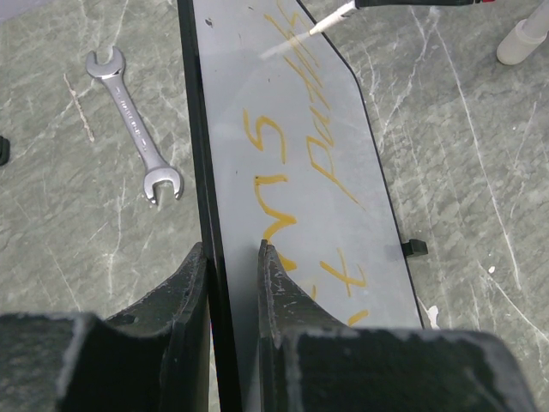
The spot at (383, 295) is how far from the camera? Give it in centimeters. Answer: 27.9 centimeters.
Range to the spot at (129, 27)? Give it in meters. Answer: 0.467 meters.
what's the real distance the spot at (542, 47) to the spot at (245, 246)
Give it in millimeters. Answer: 524 millimeters.
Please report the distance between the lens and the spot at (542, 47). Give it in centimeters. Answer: 47.4 centimeters.
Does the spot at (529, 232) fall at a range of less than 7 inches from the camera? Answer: No.
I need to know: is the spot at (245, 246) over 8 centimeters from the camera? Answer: Yes.
